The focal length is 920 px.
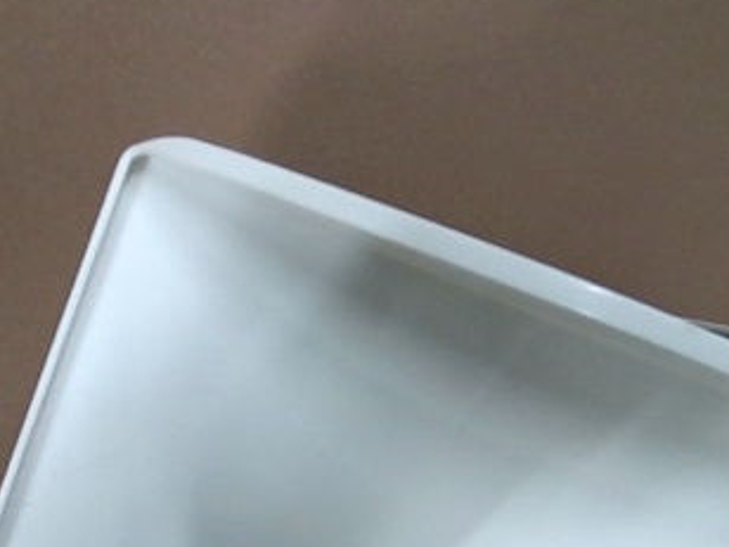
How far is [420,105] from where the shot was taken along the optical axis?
26.8 centimetres

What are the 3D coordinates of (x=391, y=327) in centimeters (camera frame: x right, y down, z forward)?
(0.7, 1.6, 26.0)

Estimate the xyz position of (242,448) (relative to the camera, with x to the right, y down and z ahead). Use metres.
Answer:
(-0.034, 0.049, 0.251)

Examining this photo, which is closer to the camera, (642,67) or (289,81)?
(289,81)

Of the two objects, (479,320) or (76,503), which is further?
(479,320)

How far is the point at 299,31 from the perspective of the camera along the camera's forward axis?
0.258m

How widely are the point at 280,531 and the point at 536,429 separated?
7.7 cm

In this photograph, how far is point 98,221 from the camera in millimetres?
243

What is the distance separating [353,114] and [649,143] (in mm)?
89

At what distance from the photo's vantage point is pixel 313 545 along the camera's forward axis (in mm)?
253

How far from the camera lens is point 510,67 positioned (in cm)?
27.2

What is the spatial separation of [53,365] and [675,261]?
187mm

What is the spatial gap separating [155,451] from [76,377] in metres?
0.030

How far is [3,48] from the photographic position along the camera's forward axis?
24.1 cm

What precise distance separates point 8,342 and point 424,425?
0.391 feet

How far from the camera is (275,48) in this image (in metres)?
0.257

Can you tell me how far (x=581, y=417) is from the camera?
0.261 m

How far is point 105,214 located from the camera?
0.242 m

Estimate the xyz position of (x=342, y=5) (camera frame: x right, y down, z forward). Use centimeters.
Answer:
(-0.7, -7.3, 26.0)

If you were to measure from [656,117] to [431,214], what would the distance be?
2.87 inches

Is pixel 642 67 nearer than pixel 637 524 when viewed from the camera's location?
No
